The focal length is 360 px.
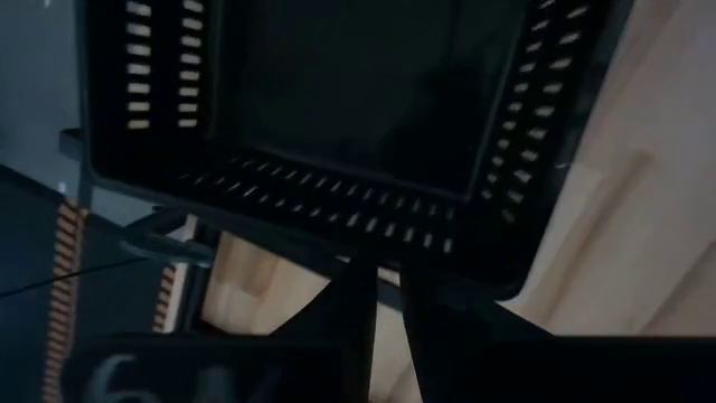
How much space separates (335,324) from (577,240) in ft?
0.974

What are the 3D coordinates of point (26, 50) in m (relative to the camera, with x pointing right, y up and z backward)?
(-1.203, 0.554, -1.293)

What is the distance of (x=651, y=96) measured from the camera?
0.257 meters

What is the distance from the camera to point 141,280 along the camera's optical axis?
42.5 cm

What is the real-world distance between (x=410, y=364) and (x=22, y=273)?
2.047 meters

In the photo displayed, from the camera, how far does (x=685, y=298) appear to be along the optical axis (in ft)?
0.953

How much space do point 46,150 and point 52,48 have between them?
0.396 m

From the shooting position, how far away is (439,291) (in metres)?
0.076

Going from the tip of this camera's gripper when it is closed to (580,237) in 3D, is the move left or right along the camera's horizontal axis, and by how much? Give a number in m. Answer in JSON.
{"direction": "right", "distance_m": 0.170}

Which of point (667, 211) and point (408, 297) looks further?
point (667, 211)

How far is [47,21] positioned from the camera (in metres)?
1.242

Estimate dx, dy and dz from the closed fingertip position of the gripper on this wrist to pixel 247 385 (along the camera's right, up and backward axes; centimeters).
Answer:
(-2.1, 0.2, 7.5)

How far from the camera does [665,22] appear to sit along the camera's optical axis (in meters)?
0.243

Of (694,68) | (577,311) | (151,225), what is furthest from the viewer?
(151,225)

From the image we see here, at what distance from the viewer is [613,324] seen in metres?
0.309

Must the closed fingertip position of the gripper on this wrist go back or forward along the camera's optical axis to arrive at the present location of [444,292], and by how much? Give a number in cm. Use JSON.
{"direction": "back", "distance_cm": 3.4}

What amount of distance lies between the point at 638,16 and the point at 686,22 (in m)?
0.029

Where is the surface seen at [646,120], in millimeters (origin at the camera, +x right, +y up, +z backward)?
(209, 62, -262)

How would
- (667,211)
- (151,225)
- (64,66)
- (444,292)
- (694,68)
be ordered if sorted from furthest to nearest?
(64,66) > (151,225) > (667,211) > (694,68) > (444,292)

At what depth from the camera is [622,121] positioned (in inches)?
10.44

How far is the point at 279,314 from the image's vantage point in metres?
0.386

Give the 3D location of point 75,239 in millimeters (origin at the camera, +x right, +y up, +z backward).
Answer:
(-1213, -144, -1524)

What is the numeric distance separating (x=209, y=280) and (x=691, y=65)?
1.498 ft

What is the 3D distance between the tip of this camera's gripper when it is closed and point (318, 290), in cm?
27.0

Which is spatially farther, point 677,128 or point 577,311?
point 577,311

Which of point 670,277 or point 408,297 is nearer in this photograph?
point 408,297

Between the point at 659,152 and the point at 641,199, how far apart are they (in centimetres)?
3.7
